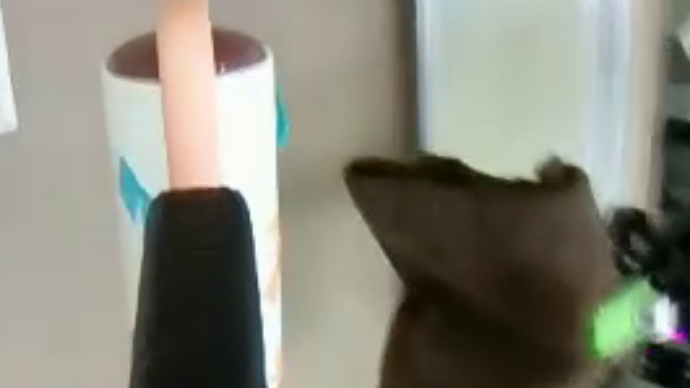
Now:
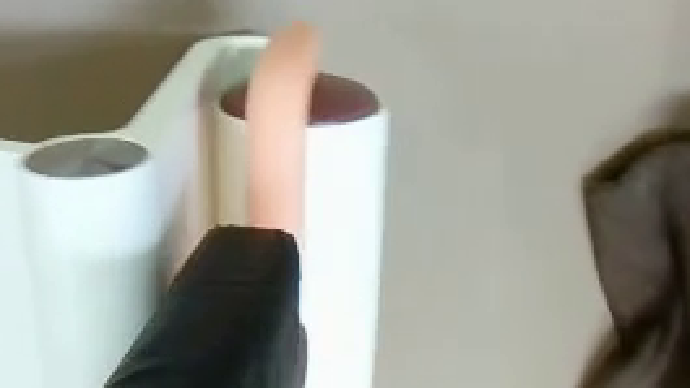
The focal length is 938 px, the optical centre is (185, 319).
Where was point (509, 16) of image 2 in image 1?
out of view
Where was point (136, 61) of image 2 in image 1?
out of view
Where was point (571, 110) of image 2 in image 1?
out of view
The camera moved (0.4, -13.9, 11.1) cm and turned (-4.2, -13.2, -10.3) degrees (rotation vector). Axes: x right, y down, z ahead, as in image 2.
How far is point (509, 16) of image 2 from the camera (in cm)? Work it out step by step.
Match in image 1: out of view, so can't triangulate
Depth by eye ≈ 29.2 cm
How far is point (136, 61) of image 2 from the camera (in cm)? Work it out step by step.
Match in image 1: out of view, so can't triangulate
Depth by eye ≈ 24.8 cm
